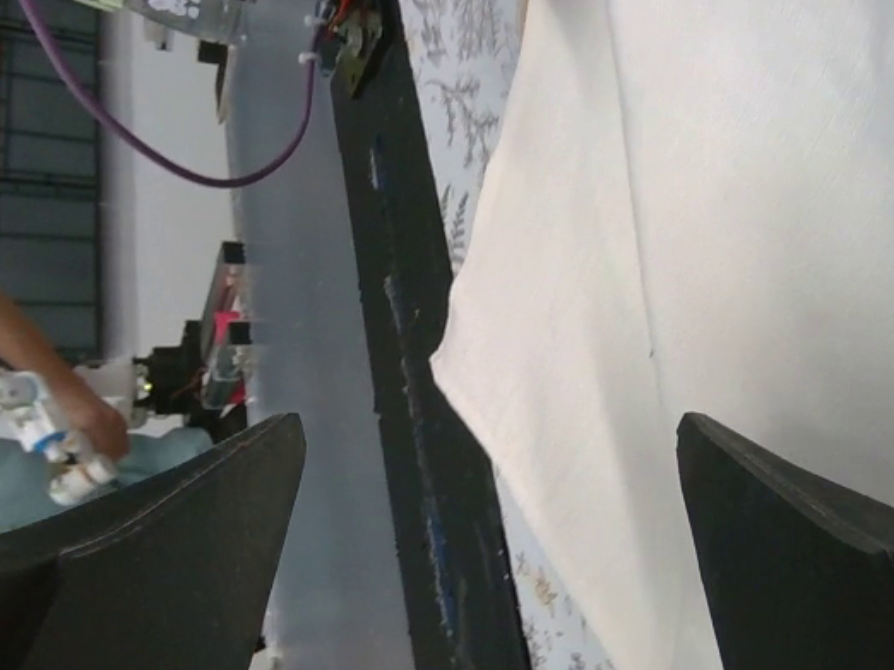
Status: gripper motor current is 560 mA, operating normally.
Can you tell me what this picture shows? A tilted view past two dark gripper fingers shows a white cloth over a patterned surface, with a black strip along its edge, a purple cable, some equipment and part of a person's arm in the background.
Give the depth of the napkin seen at (768, 184) relative to the camera. Report lengths in m. 0.171 m
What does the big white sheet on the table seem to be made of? It seems to be made of woven fabric.
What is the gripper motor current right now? The gripper motor current is 560 mA.
Which direction, left or right, aligns the end effector with the napkin seen at (768, 184)? Right
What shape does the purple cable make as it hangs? It hangs in a curved, U-like loop.
